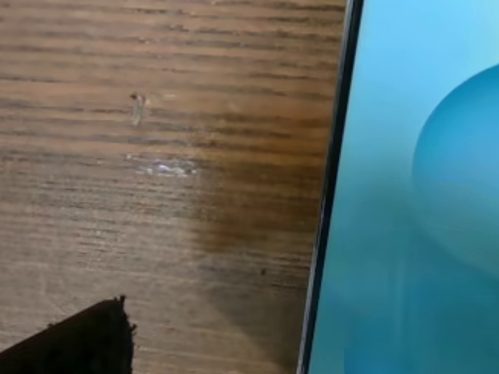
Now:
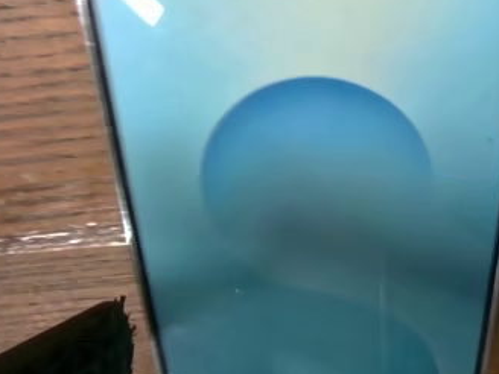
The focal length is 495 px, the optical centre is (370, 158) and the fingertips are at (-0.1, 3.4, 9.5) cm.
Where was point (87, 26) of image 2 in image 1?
out of view
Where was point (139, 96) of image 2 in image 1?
[381, 52]
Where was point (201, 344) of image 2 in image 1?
[356, 310]
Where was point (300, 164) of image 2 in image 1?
out of view
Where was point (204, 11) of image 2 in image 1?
out of view
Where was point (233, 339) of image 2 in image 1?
[390, 313]
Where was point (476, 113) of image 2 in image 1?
out of view
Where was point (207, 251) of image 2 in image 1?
[394, 222]
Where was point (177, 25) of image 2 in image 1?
out of view
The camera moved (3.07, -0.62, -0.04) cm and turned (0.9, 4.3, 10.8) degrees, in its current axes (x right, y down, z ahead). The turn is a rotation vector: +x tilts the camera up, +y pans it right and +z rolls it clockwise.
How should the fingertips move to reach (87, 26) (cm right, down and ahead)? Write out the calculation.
Match in image 1: out of view, so can't triangulate
Estimated depth ≈ 7.8 cm
Right of the camera = (x - centre x) × depth / focal length = (87 - 370) × 7.8 / 495 = -4.5 cm
Down from the camera = (y - centre y) × depth / focal length = (26 - 158) × 7.8 / 495 = -2.1 cm
From the fingertips = (right, down, depth) - fingertips = (-4.5, -2.1, 7.8) - (-0.1, 3.4, 9.5) = (-4.4, -5.5, -1.7) cm
Between the fingers? no
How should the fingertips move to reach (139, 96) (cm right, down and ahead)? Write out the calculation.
Match in image 1: (381, 52)
Lens distortion: small
Corrected for the turn = (381, 52) rotated by (-0.9, -4.3, -10.8) degrees = (325, 63)
Disparity in x = 325 - 139 = 186 px
Pixels from centre = 325 - 370 = -45 px
Depth = (focal length × move right - pixels from centre × move ahead) / disparity = (495 × 3.07 - (-45) × (-0.04)) / 186 = (1519.65 - 1.8) / 186 = 1517.85 / 186 = 8.2 cm
Right of the camera = (x - centre x) × depth / focal length = (139 - 370) × 8.2 / 495 = -3.8 cm
Down from the camera = (y - centre y) × depth / focal length = (96 - 158) × 8.2 / 495 = -1.0 cm
From the fingertips = (right, down, depth) - fingertips = (-3.8, -1.0, 8.2) - (-0.1, 3.4, 9.5) = (-3.7, -4.4, -1.3) cm
Between the fingers? no
